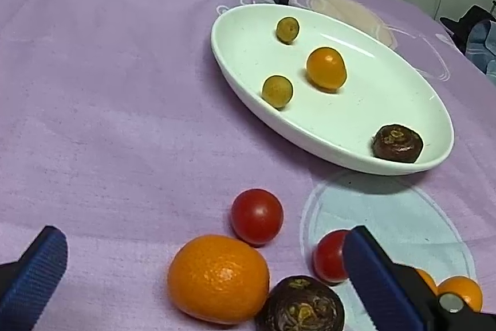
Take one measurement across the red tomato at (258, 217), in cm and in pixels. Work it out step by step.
Actual span ≈ 2.9 cm
Endpoints: (230, 217), (283, 217)
Span in the image = 283 - 230 = 53 px
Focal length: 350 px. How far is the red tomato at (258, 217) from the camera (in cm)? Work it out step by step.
Depth = focal length * actual span / span in the image = 350 * 2.9 / 53 = 19.2 cm
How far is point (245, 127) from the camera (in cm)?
26.7
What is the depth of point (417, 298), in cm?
6.8
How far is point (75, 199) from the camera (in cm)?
18.8
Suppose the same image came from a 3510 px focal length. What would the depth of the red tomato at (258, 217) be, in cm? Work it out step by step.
Depth = focal length * actual span / span in the image = 3510 * 2.9 / 53 = 192.1 cm
